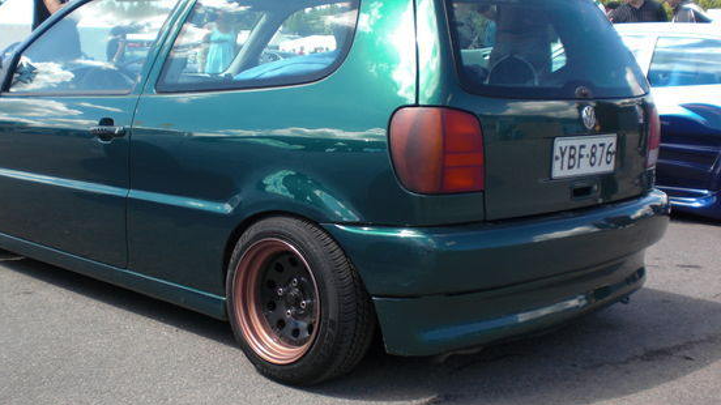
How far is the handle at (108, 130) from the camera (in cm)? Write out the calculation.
Endpoints: (91, 129), (127, 129)
Physical span ≈ 12.5 cm
Span in the image = 127 - 91 = 36 px
Focal length ≈ 920 px
Distance = focal length * physical span / span in the image = 920 * 12.5 / 36 = 319.4 cm
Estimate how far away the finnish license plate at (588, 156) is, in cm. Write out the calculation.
Endpoints: (551, 158), (616, 155)
Physical span ≈ 19.8 cm
Span in the image = sqrt((616 - 551)^2 + (158 - 155)^2) = 65 px
Distance = focal length * physical span / span in the image = 920 * 19.8 / 65 = 280.2 cm
